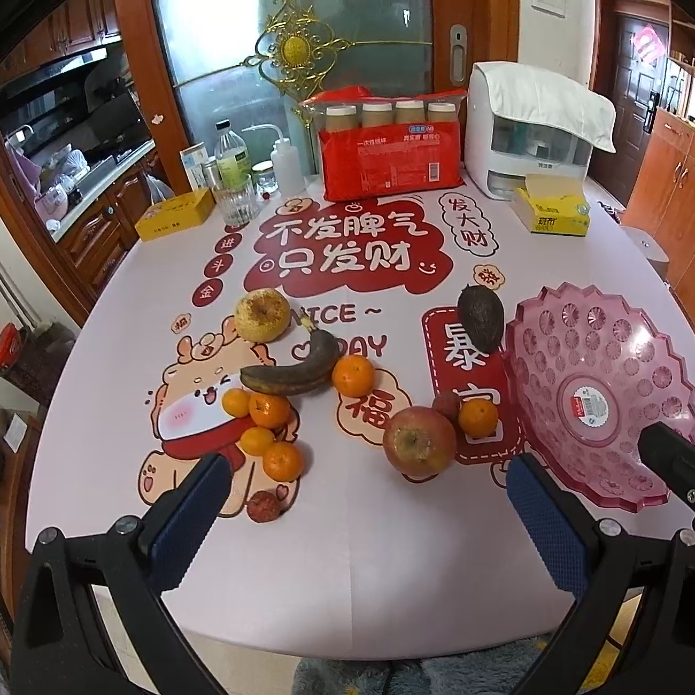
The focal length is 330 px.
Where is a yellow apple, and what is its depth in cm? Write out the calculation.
Pixel: (263, 315)
Edges: (234, 323), (291, 309)
Span in the image = sqrt((291 - 234)^2 + (323 - 309)^2) = 59 px
Real span ≈ 7.2 cm
Distance = focal length * real span / span in the image = 330 * 7.2 / 59 = 40.3 cm
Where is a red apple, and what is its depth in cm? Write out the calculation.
Pixel: (419, 441)
Edges: (387, 458), (453, 425)
Span in the image = sqrt((453 - 387)^2 + (458 - 425)^2) = 74 px
Real span ≈ 6.6 cm
Distance = focal length * real span / span in the image = 330 * 6.6 / 74 = 29.4 cm
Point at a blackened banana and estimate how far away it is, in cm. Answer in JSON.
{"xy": [295, 369], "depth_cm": 32.3}
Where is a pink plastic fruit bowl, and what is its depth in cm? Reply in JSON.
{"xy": [602, 396], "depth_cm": 32.4}
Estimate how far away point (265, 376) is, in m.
0.302
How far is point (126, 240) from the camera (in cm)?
132.8
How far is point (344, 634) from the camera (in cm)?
22.1
